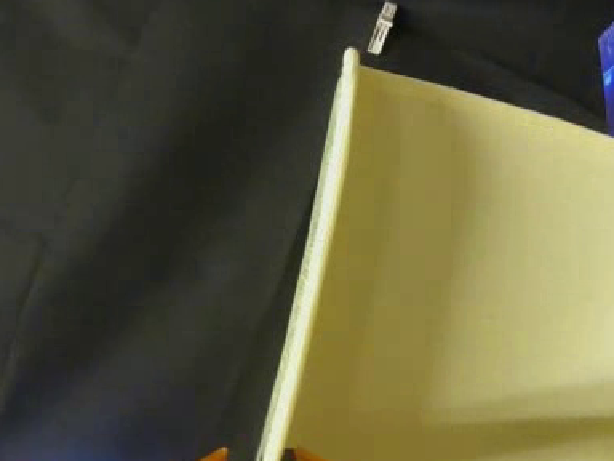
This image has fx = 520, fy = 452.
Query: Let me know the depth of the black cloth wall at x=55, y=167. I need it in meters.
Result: 0.848
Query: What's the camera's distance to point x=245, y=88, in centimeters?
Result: 89.4
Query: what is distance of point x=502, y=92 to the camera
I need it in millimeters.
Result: 943
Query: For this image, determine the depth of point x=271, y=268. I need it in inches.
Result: 34.3
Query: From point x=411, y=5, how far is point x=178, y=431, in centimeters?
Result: 98.5
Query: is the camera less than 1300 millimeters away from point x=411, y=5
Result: yes
